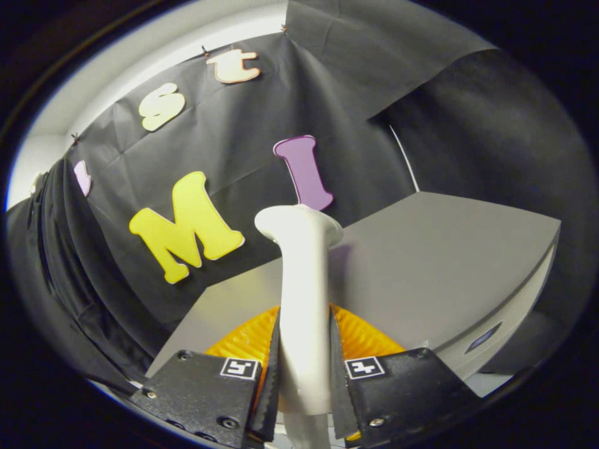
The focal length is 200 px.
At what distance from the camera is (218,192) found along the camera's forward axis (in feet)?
1.955

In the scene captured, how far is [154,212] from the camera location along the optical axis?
0.575m

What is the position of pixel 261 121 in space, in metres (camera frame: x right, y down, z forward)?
(-0.126, -0.383, 0.566)

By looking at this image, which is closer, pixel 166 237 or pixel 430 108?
pixel 430 108

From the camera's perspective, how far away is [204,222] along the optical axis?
60.5 centimetres

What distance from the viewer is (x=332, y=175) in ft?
2.001

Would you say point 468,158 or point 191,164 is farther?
point 191,164

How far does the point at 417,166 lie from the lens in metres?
0.517

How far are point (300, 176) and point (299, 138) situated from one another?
0.144m

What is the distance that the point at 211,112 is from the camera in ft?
1.781

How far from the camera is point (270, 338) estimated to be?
0.323 feet

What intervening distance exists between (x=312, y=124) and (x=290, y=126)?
0.073 metres

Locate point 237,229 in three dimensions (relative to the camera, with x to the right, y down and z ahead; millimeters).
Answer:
(-198, 17, 621)

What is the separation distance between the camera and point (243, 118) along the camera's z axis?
1.836 feet

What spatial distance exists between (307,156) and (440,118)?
41.7 centimetres

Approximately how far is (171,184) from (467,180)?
0.885 metres
